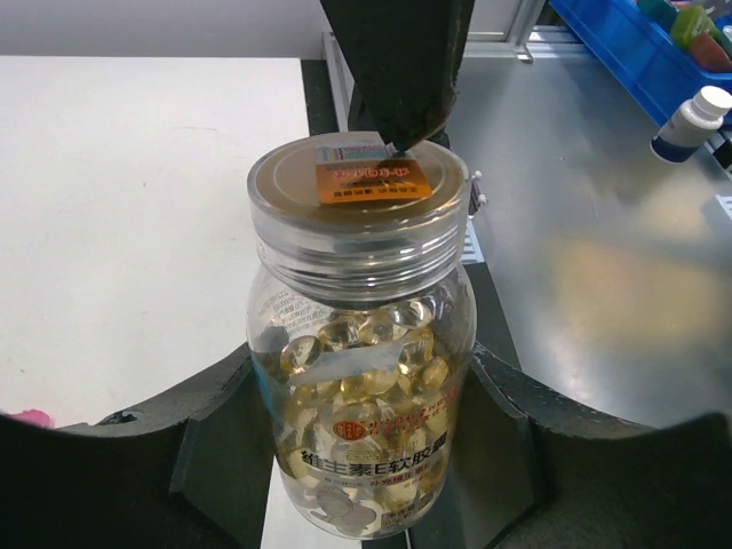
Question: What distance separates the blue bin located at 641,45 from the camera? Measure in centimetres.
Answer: approximately 62 centimetres

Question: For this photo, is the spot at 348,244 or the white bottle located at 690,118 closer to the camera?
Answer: the spot at 348,244

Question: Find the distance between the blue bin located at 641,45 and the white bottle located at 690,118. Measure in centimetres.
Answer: approximately 15 centimetres

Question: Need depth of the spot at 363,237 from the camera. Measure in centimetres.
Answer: approximately 8 centimetres

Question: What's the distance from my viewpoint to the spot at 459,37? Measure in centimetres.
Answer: approximately 8 centimetres

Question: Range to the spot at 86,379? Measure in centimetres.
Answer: approximately 36 centimetres

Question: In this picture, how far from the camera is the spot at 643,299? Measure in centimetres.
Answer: approximately 47 centimetres

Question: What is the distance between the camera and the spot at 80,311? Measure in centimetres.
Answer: approximately 39 centimetres

